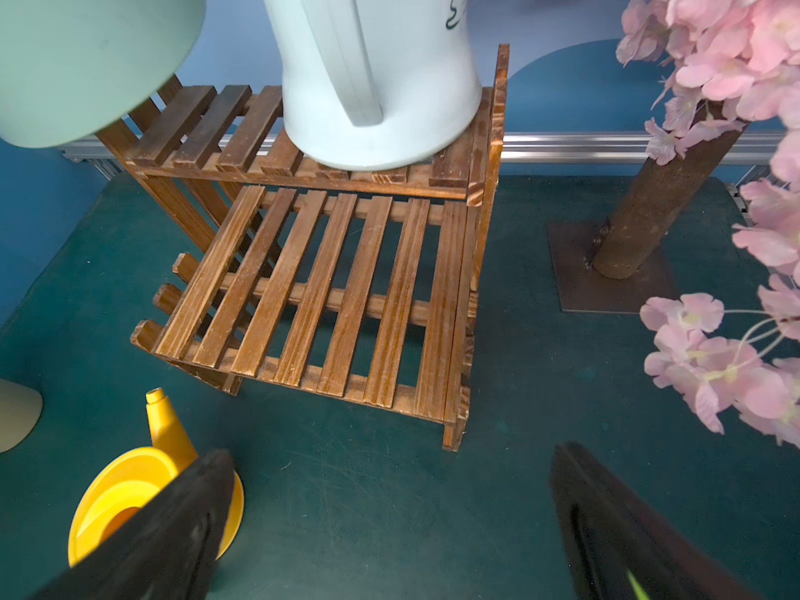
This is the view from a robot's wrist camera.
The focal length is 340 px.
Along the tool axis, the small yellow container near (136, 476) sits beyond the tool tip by five inches.
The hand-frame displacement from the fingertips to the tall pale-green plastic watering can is seven inches left, four inches up and five inches forward.
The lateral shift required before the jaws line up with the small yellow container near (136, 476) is nine inches left.
